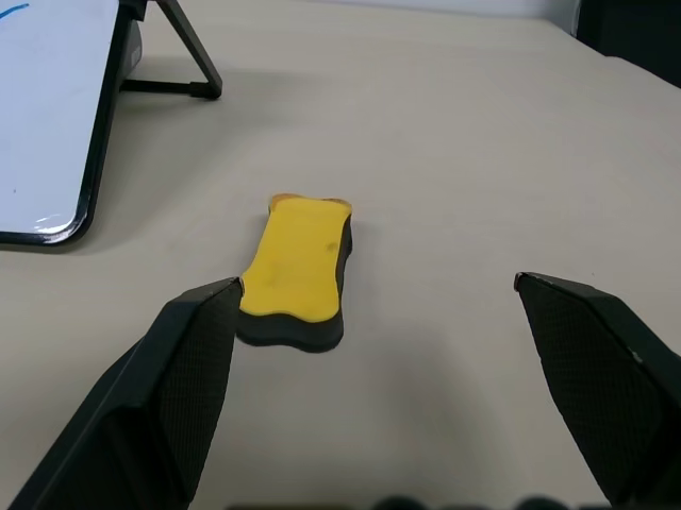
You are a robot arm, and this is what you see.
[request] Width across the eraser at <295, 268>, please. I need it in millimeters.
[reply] 37 mm
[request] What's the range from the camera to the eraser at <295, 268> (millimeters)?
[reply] 161 mm
